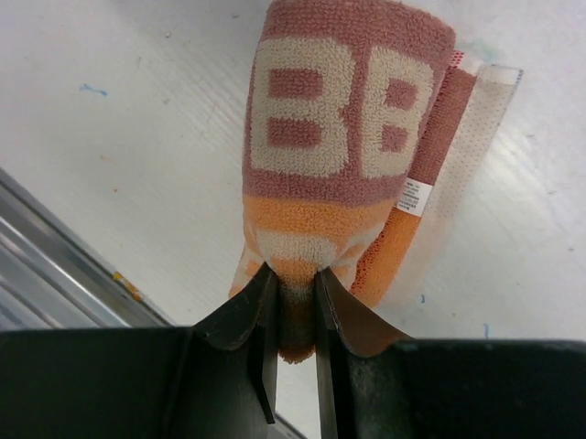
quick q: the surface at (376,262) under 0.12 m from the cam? No.
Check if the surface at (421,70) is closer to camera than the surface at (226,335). No.
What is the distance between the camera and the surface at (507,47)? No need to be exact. Approximately 0.16 m.
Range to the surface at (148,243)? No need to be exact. It's roughly 0.22 m from the lens.
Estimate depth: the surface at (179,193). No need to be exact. Its depth is about 0.20 m.
